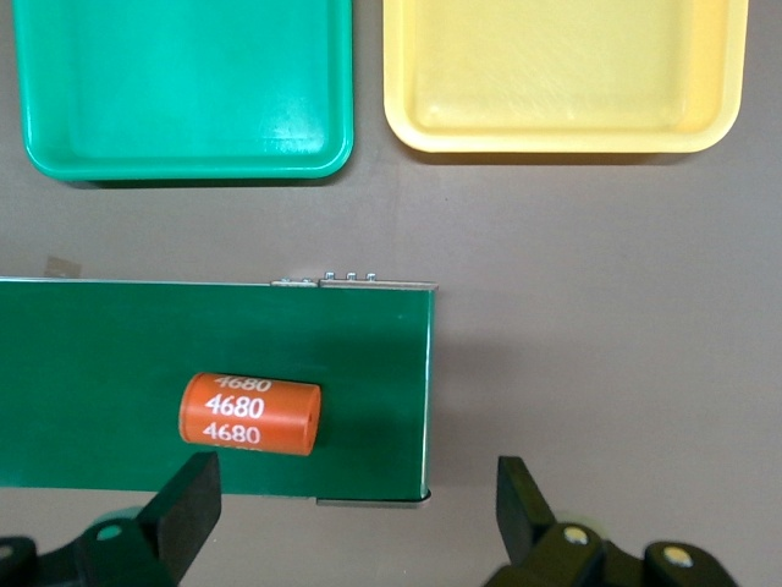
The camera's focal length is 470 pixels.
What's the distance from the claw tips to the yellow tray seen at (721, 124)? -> Close to 368 mm.
